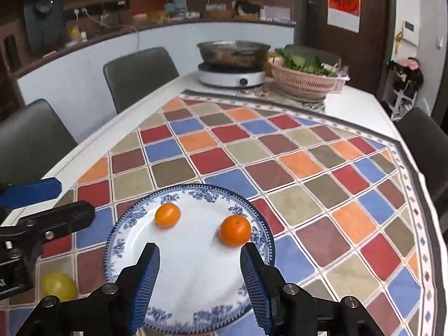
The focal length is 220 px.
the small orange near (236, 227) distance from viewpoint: 25.2 cm
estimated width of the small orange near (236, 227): 3.8 cm
